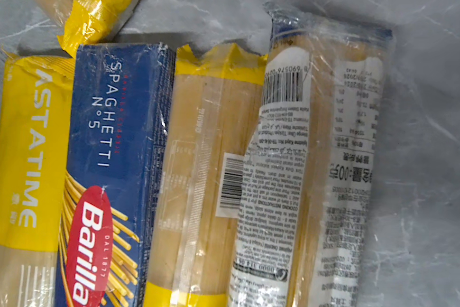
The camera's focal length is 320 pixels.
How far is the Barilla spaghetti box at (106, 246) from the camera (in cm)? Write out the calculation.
Actual size: about 6.4 cm
Edge pixels: (59, 241), (149, 251)
Size in the image = sqrt((149 - 59)^2 + (251 - 241)^2) = 91 px
Distance from the camera = focal length * actual size / size in the image = 320 * 6.4 / 91 = 22.5 cm
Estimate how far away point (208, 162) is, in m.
0.204
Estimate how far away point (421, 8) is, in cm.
20.7
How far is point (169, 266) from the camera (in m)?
0.202
